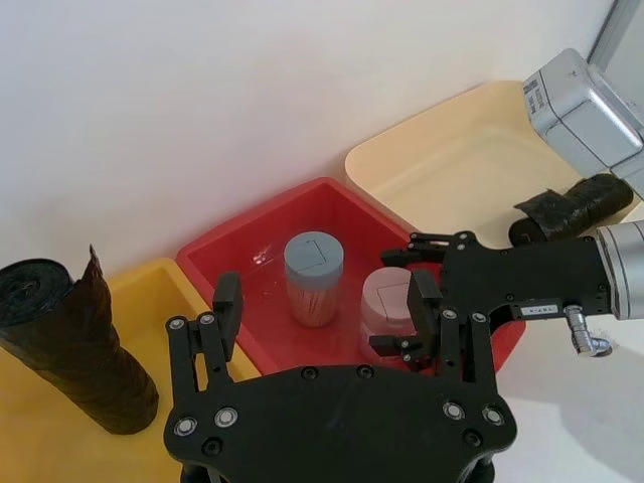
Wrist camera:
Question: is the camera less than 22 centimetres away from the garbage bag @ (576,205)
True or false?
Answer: False.

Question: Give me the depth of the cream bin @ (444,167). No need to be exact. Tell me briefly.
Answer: The depth at the cream bin @ (444,167) is 57 centimetres.

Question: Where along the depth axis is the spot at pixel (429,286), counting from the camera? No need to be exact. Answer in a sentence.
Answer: Measured from the camera, the spot at pixel (429,286) is 17 centimetres away.

